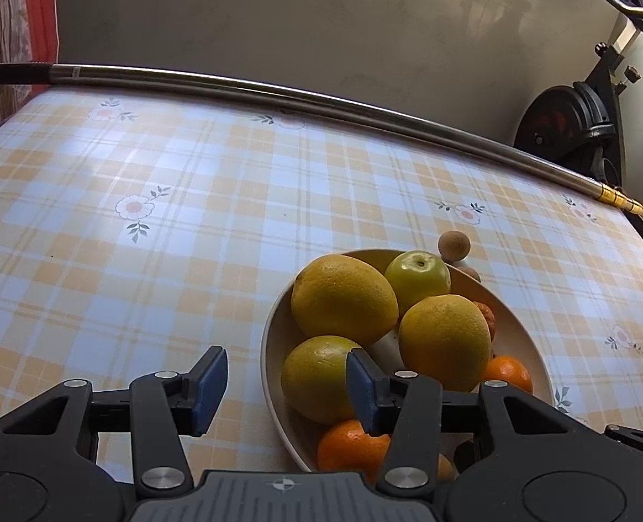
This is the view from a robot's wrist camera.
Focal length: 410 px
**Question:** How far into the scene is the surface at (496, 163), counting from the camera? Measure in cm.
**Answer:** 54.0 centimeters

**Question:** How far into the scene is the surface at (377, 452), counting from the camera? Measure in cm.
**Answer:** 17.4 centimeters

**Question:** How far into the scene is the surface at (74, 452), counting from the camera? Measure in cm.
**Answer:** 5.9 centimeters

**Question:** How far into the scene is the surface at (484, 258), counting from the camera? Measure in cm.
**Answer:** 37.1 centimeters

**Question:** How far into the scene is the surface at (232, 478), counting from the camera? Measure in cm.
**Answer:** 5.9 centimeters

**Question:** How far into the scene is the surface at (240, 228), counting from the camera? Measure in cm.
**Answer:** 31.7 centimeters

